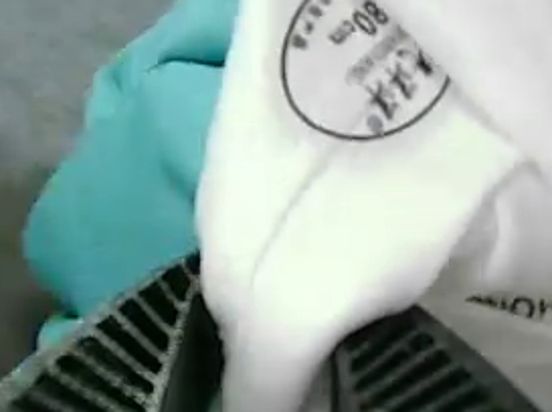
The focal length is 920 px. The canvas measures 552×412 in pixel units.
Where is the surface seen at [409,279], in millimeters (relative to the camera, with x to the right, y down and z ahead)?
(16, 9, 114)

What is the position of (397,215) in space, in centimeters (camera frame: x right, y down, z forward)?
(1.5, 0.1, 11.8)

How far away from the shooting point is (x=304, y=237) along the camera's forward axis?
0.12 m

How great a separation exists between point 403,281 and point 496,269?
16 millimetres

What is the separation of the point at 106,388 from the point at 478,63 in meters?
0.06

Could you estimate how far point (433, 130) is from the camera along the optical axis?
124 mm

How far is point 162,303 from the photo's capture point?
4.58 inches

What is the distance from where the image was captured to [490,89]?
4.83 inches

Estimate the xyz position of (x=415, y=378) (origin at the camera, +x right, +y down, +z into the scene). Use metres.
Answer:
(0.015, 0.018, 0.101)

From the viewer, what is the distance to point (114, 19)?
0.31m

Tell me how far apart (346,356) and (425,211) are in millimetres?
22

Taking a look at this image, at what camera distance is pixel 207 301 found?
120 millimetres

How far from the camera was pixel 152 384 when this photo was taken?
10.1 centimetres

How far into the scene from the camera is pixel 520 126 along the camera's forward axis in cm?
12.2

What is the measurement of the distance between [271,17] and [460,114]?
0.097 ft

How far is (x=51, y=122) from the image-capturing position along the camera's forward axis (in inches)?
12.15

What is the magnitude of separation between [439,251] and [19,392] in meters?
0.05
